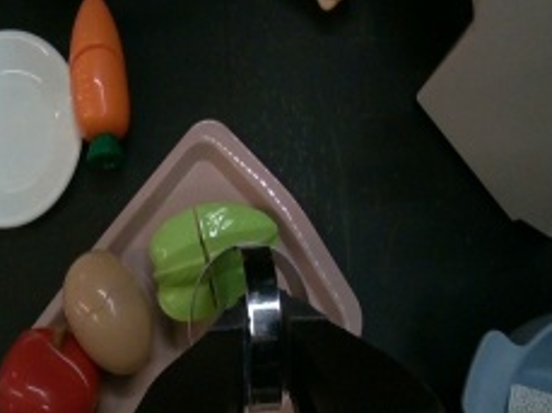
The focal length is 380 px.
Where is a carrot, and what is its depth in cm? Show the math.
Pixel: (100, 80)
Edges: (73, 85), (126, 78)
Span in pixels = √((126 - 73)² + (85 - 78)²) = 53 px
Physical span ≈ 3.1 cm
Distance from the camera = focal length × physical span / span in pixels = 380 × 3.1 / 53 = 22.2 cm
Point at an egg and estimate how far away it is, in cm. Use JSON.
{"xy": [104, 307], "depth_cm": 20.5}
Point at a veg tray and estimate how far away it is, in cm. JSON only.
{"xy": [210, 163], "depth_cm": 25.7}
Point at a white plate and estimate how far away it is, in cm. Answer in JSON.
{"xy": [6, 134], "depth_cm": 25.4}
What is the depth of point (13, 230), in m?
0.252
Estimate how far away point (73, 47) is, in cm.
23.5
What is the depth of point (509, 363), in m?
0.198
